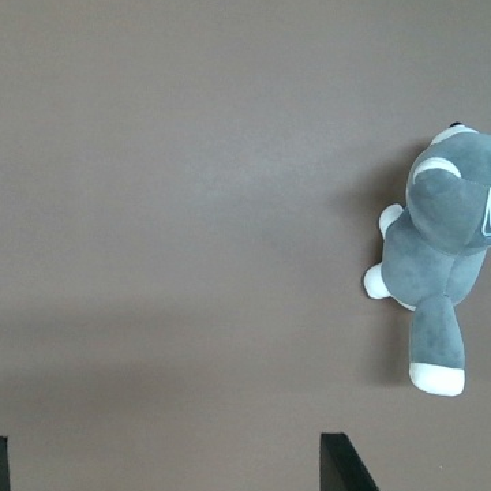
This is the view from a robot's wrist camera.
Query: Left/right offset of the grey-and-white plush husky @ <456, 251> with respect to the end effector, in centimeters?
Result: 26.5 centimeters to the right
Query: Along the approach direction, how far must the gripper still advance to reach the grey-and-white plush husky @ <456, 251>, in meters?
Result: 0.353 meters
